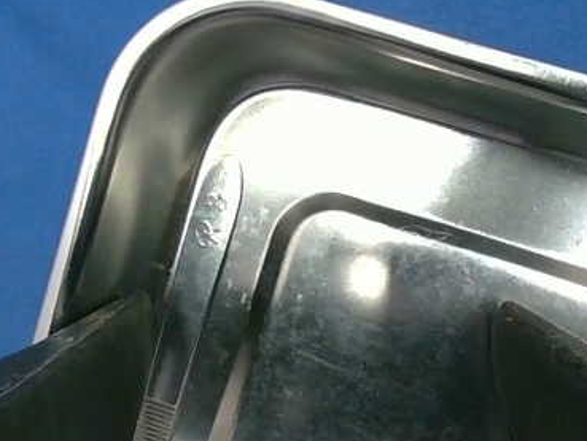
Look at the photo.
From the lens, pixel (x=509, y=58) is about 11.6 cm away.
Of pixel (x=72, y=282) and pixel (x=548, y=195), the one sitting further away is pixel (x=548, y=195).
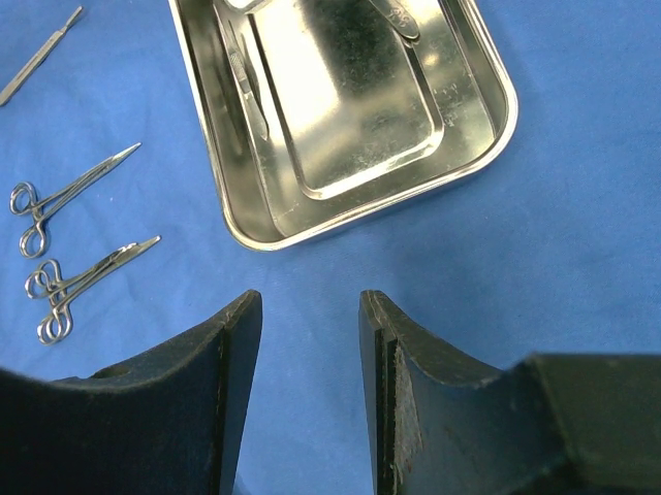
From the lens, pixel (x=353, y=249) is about 24.4 cm away.
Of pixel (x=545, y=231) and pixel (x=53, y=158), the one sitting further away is pixel (x=53, y=158).
